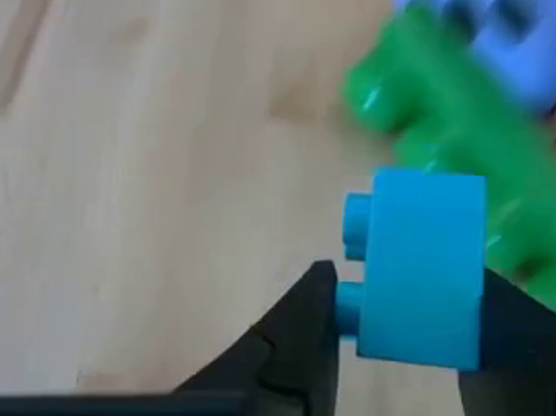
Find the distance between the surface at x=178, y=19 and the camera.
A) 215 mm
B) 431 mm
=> A
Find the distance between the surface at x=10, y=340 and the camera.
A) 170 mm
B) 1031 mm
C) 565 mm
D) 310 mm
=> A
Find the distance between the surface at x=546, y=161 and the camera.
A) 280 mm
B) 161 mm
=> B
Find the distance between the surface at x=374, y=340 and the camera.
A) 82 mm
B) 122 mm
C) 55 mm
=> A
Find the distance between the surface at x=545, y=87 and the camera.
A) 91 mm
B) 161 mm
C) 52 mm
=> B
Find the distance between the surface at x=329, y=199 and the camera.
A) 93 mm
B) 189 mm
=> B
